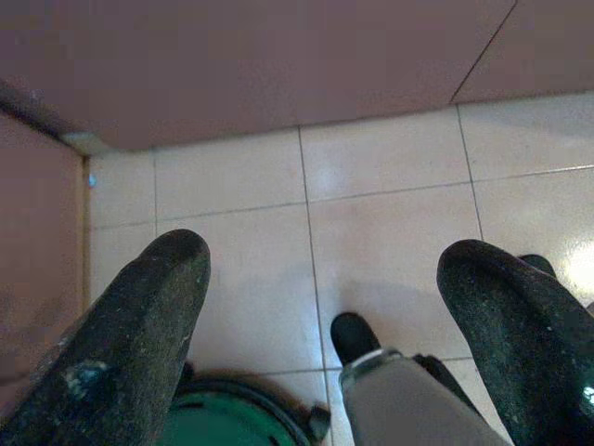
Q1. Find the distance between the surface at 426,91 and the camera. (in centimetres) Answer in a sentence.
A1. The surface at 426,91 is at a depth of 60.1cm.

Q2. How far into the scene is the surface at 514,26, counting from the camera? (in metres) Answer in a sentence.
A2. Looking through the camera, the surface at 514,26 is about 0.452m away.

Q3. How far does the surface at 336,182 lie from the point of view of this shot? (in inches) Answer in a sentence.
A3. The range from the camera to the surface at 336,182 is 26.8in.

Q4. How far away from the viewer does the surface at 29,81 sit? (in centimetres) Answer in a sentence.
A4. From where the picture was taken, the surface at 29,81 is about 45.9cm away.

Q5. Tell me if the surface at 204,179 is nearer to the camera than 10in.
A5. no

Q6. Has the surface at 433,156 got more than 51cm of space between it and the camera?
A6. yes

